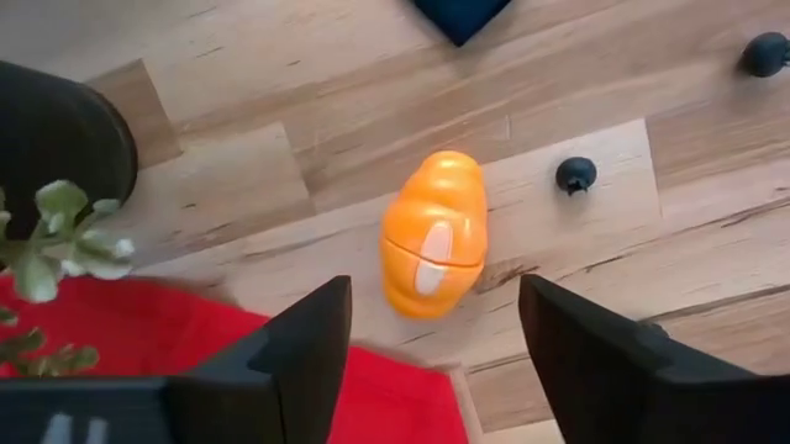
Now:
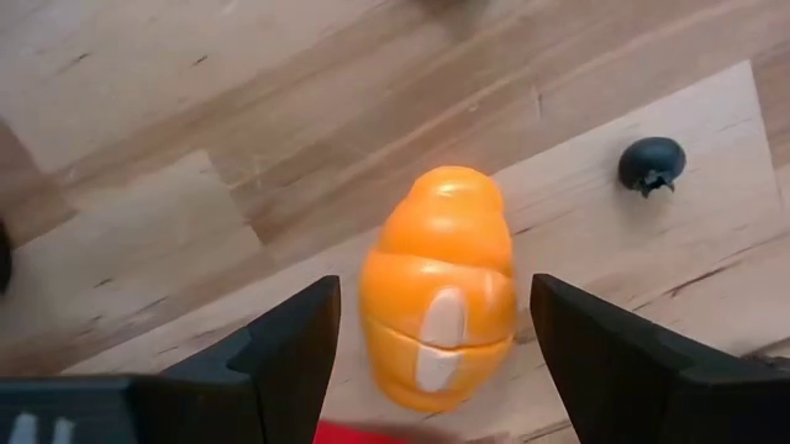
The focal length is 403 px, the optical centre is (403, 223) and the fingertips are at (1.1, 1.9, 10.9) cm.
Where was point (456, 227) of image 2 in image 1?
[450, 187]
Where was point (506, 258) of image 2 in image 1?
[481, 213]
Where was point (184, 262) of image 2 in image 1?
[251, 199]
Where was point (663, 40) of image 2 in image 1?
[592, 96]
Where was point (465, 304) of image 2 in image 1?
[451, 235]
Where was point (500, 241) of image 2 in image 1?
[478, 200]
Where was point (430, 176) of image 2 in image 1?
[436, 155]
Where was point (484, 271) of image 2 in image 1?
[465, 216]
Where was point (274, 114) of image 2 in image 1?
[335, 105]
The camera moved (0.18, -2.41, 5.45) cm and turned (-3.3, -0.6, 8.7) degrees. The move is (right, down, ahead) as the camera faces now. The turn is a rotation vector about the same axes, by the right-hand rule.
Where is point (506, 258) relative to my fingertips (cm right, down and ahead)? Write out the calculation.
Match in image 1: (481, 213)
Lens distortion: small
With the camera's turn undone = (481, 213) rotated by (3.3, 0.6, -8.7) degrees = (481, 178)
Parallax in y = 178 − 258 = -80 px
Pixels from centre = 178 − 223 = -45 px
Depth = (focal length × move down − pixels from centre × move ahead) ÷ parallax = (403 × (-2.41) − (-45) × 5.45) ÷ (-80) = (-971.23 − (-245.25)) ÷ (-80) = -725.98 ÷ (-80) = 9.1 cm
Right of the camera = (x − centre x) × depth ÷ focal length = (506 − 403) × 9.1 ÷ 403 = 2.3 cm
Down from the camera = (y − centre y) × depth ÷ focal length = (258 − 223) × 9.1 ÷ 403 = 0.8 cm
Offset = (right, down, depth) − fingertips = (2.3, 0.8, 9.1) − (1.1, 1.9, 10.9) = (1.2, -1.1, -1.8) cm
Between the fingers? maybe
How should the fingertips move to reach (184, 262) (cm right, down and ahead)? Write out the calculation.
Match in image 1: (251, 199)
Lens distortion: small
With the camera's turn undone = (251, 199) rotated by (3.3, 0.6, -8.7) degrees = (252, 199)
Parallax in x = 252 − 184 = 68 px
Pixels from centre = 252 − 403 = -151 px
Depth = (focal length × move right − pixels from centre × move ahead) ÷ parallax = (403 × 0.18 − (-151) × 5.45) ÷ 68 = (72.54 − (-822.95)) ÷ 68 = 895.49 ÷ 68 = 13.2 cm
Right of the camera = (x − centre x) × depth ÷ focal length = (184 − 403) × 13.2 ÷ 403 = -7.2 cm
Down from the camera = (y − centre y) × depth ÷ focal length = (262 − 223) × 13.2 ÷ 403 = 1.3 cm
Offset = (right, down, depth) − fingertips = (-7.2, 1.3, 13.2) − (1.1, 1.9, 10.9) = (-8.3, -0.6, 2.3) cm
Between the fingers? no
